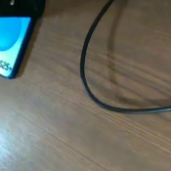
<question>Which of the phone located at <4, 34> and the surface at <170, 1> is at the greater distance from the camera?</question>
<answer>the phone located at <4, 34></answer>
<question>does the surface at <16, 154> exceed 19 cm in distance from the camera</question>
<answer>yes</answer>
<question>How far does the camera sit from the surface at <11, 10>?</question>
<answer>31.7 cm</answer>
